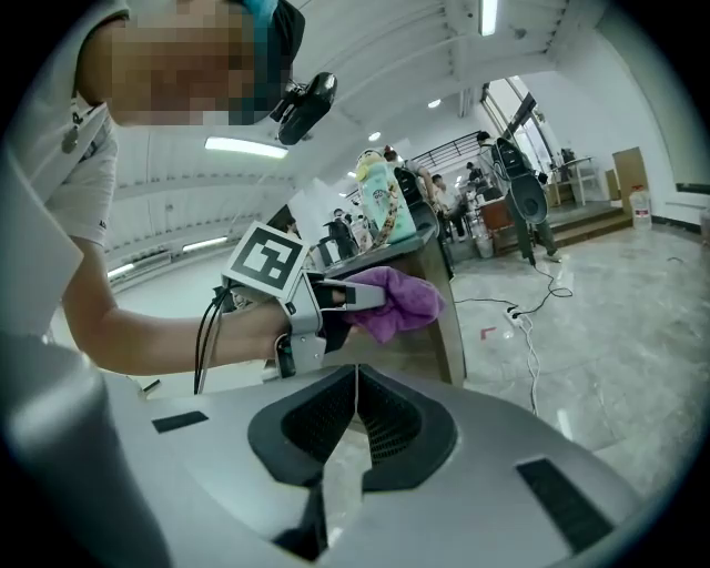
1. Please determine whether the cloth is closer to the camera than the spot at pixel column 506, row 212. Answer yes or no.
Yes
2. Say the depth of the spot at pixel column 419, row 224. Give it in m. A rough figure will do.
Approximately 1.7 metres
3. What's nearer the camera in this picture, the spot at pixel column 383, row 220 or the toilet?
I don't see a toilet.
